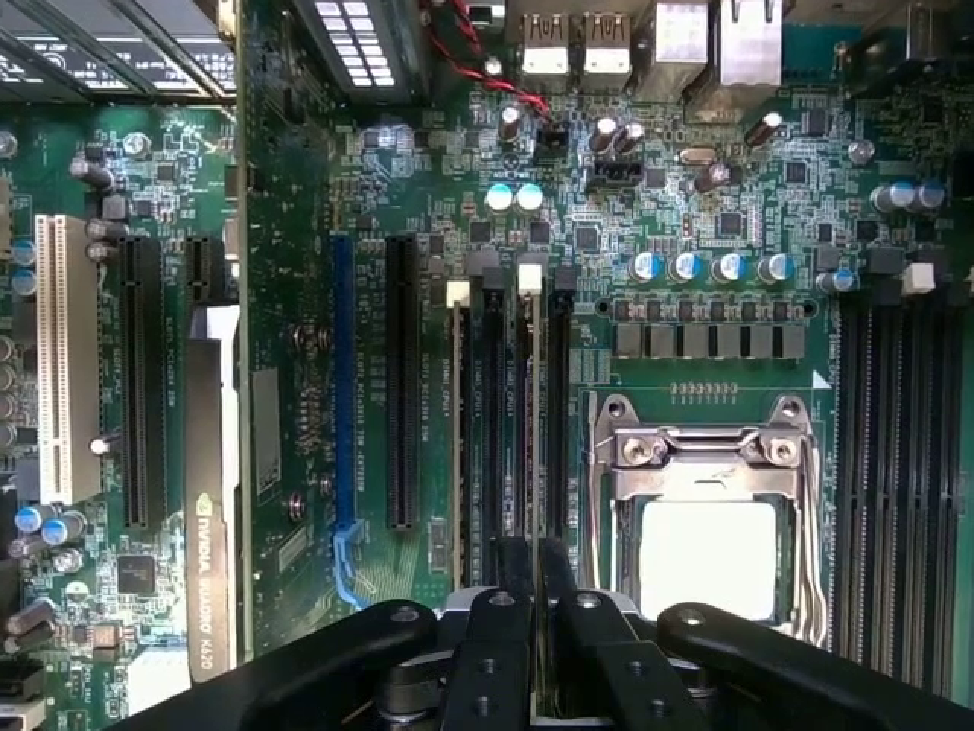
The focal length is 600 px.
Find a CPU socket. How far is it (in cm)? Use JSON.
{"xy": [708, 510], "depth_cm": 18.6}
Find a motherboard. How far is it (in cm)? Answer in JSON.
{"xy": [609, 244], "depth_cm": 18.9}
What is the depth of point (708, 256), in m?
0.190
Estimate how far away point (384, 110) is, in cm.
18.8
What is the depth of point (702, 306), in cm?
19.0
